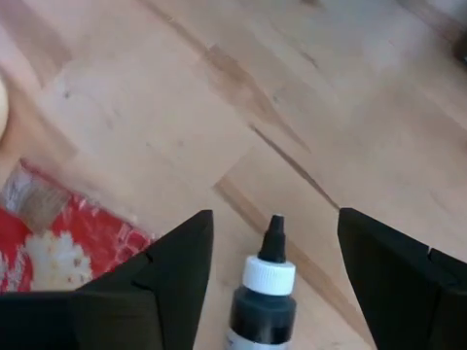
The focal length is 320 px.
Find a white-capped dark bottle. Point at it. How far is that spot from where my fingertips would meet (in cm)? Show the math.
Where the fingertips would meet: at (284, 226), depth: about 10.9 cm
White-capped dark bottle: at (262, 301), depth: about 15.8 cm
Ahead = object depth - fingertip depth = 15.8 - 10.9 = 4.9 cm
Right of the fingertips: about -0.6 cm
Down from the fingertips: about 4.6 cm
Straight-line distance = sqrt(ahead^2 + right^2 + down^2) = sqrt(4.9^2 + (-0.6)^2 + 4.6^2) = 6.7 cm
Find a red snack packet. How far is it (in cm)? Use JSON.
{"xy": [41, 238], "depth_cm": 18.0}
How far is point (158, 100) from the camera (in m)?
0.202
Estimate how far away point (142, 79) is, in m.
0.204
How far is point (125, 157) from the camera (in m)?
0.201
